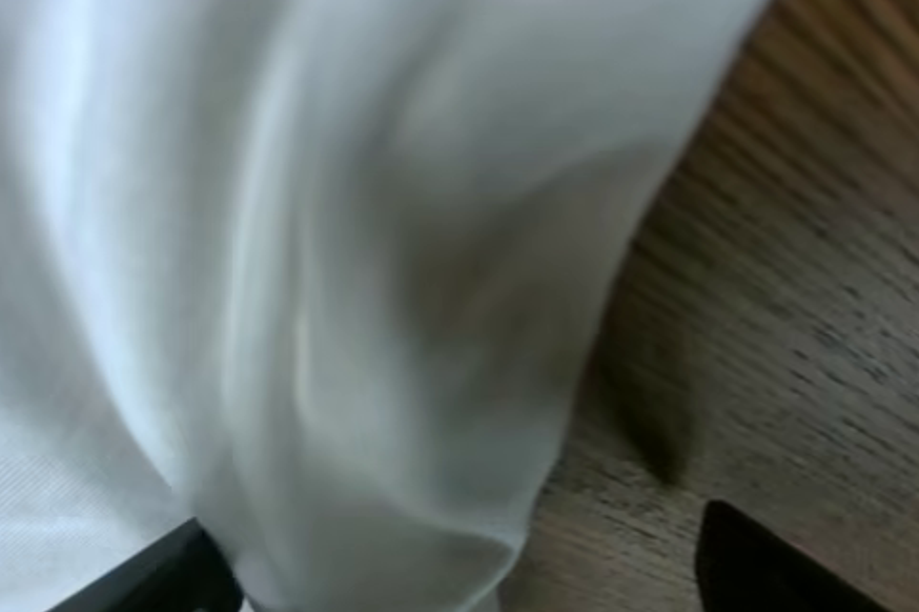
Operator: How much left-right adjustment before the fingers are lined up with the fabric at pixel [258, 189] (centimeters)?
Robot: left: 2.5
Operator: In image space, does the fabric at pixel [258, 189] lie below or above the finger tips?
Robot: above
